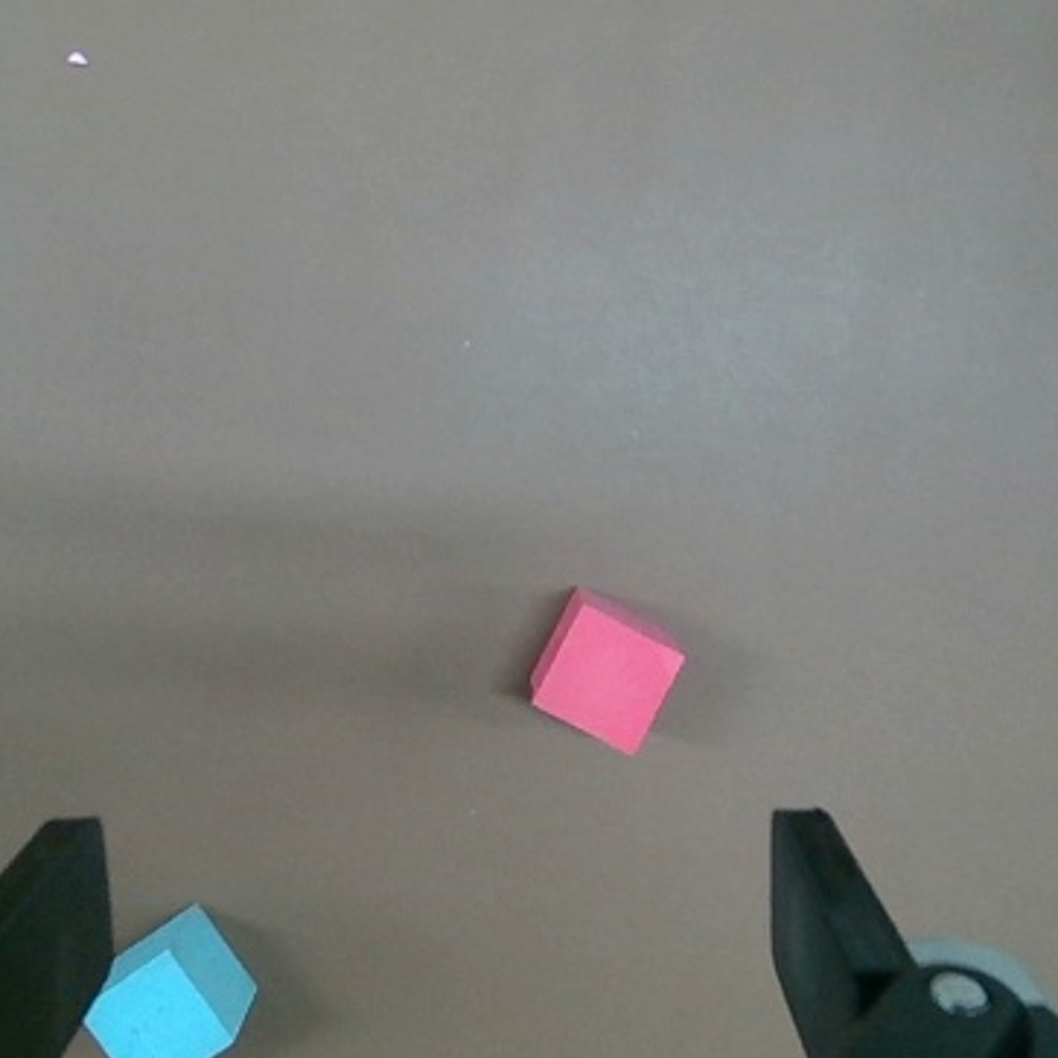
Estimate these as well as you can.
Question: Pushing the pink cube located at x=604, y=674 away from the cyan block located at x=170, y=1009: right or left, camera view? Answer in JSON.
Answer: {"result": "right"}

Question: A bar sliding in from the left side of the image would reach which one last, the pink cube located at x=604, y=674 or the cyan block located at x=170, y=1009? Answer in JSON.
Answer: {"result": "the pink cube"}

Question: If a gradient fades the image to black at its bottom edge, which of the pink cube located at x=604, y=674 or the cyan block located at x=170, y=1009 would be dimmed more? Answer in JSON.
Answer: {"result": "the cyan block"}

